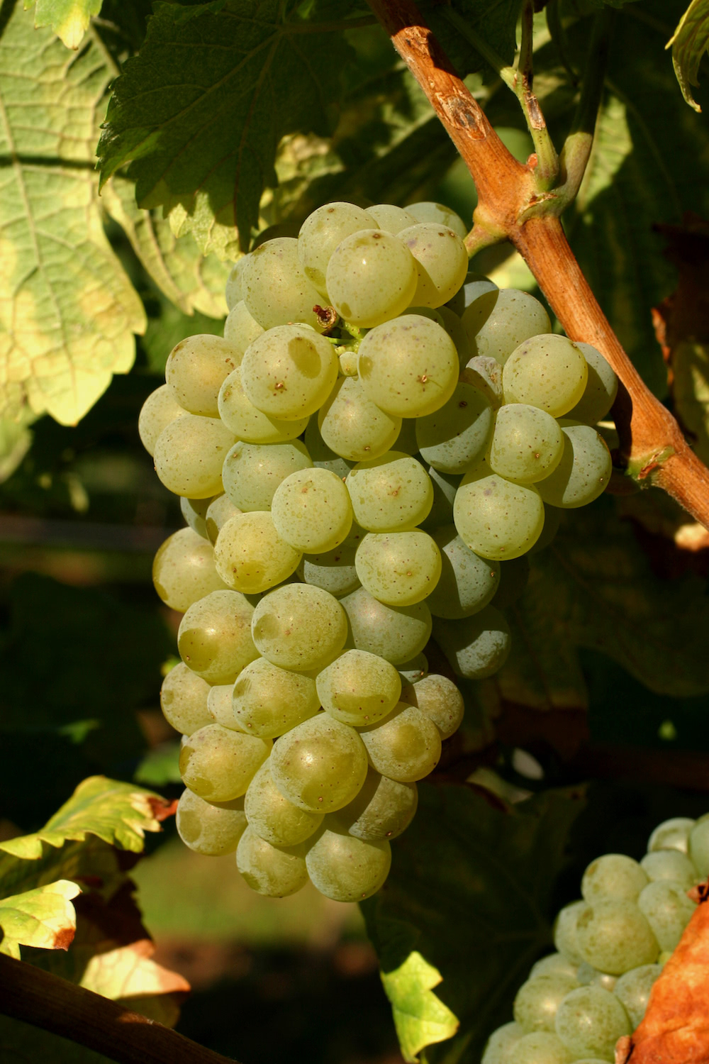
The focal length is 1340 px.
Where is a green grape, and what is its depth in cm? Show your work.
Pixel: (408, 366)
Edge pixels: (374, 329), (442, 404)
Size in the image = sqrt((442 - 374)**2 + (404 - 329)**2) = 101 px
Physical size ~ 1.7 cm
Depth = focal length * physical size / size in the image = 1340 * 1.7 / 101 = 22.6 cm
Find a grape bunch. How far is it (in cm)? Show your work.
Pixel: (351, 528)
Edge pixels: (266, 889), (430, 203)
Size in the image = sqrt((430 - 266)**2 + (889 - 203)**2) = 705 px
Physical size ~ 12.4 cm
Depth = focal length * physical size / size in the image = 1340 * 12.4 / 705 = 23.6 cm
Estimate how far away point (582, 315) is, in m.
0.243
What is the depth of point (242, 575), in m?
0.233
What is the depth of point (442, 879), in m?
0.308
